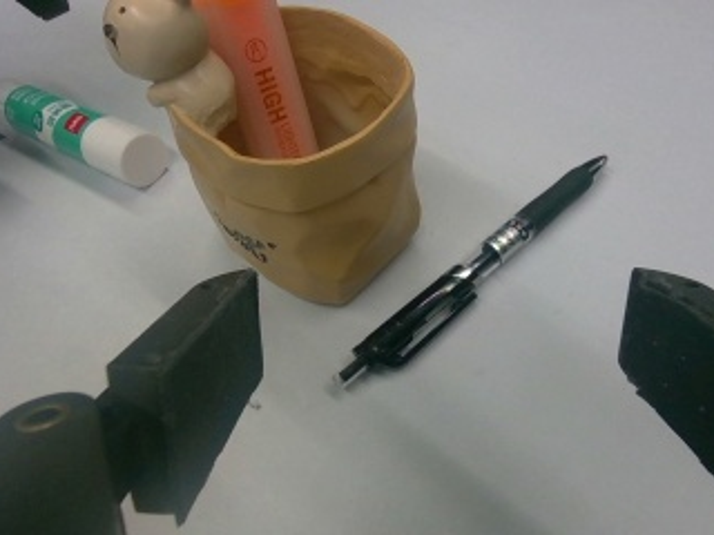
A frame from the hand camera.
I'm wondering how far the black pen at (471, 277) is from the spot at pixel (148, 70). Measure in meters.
0.12 m
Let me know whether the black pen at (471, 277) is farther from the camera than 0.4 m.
No
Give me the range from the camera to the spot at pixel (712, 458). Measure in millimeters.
70 mm
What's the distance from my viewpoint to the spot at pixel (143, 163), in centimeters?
23 cm
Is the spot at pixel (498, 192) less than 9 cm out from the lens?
No
